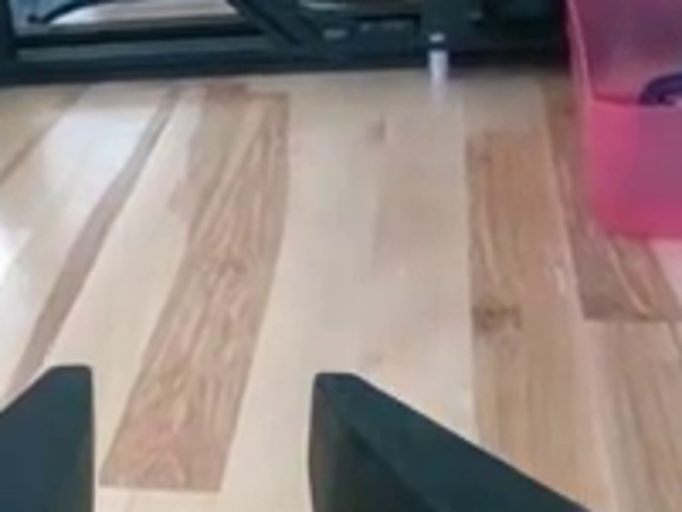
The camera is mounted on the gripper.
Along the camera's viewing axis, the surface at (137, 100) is 690 millimeters out.
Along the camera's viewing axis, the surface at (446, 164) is 592 millimeters out.
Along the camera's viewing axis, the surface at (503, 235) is 529 millimeters out.
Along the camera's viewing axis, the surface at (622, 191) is 511 millimeters out.
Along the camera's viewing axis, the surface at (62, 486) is 78 millimeters out.
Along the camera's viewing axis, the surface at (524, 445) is 405 millimeters out.
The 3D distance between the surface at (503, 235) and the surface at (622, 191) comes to 53 millimeters.
